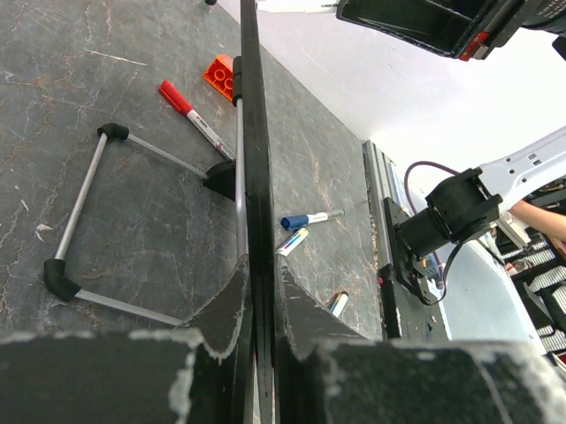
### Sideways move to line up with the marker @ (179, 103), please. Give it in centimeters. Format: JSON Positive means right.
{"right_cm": -9.0}

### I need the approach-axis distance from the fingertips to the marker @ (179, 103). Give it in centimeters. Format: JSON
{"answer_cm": 25.6}

